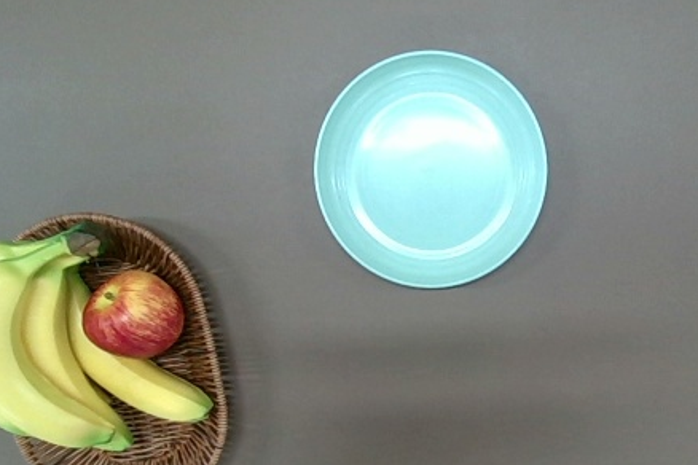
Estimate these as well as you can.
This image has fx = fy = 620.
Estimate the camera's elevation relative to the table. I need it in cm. 55.5 centimeters
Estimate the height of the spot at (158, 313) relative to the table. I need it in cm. 6.0 centimeters
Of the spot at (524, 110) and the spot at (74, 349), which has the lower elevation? the spot at (524, 110)
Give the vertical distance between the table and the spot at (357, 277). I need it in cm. 0.0 centimeters
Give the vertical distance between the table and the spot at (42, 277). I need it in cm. 7.8 centimeters
